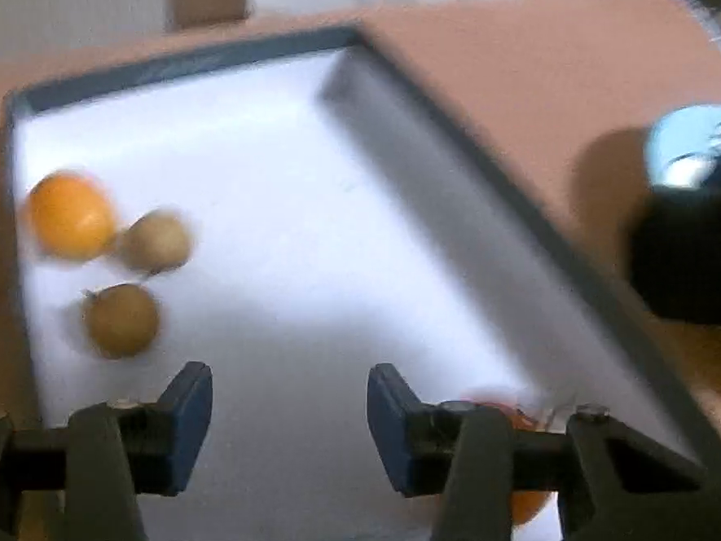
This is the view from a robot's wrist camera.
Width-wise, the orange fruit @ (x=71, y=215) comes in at 3.0cm.
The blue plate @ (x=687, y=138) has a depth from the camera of 27.7cm.
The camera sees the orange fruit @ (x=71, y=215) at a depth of 21.0cm.
